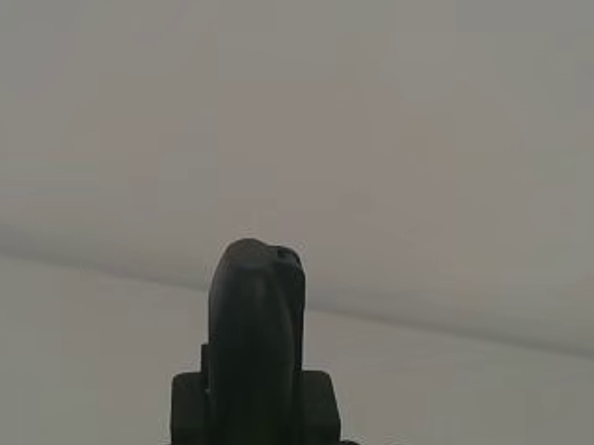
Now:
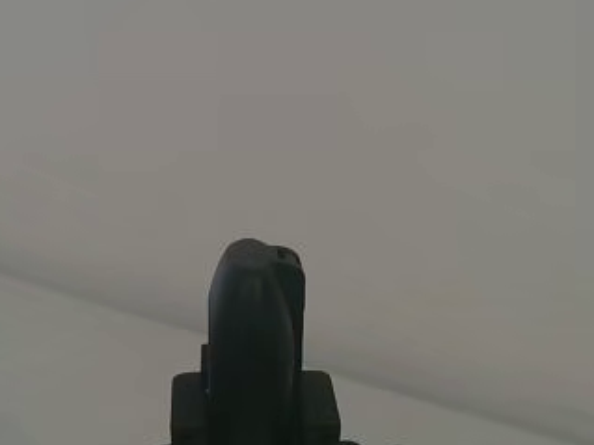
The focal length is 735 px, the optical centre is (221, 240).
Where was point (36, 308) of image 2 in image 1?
out of view
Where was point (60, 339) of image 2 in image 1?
out of view
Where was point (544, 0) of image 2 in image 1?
out of view
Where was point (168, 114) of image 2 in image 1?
out of view
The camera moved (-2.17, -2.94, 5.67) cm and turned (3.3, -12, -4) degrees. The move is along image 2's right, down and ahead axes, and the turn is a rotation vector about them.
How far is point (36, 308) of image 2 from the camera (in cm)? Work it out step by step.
In image 1: out of view, so can't triangulate
Depth ≈ 59.8 cm
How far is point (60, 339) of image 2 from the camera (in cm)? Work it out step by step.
In image 1: out of view, so can't triangulate
Depth ≈ 54.4 cm
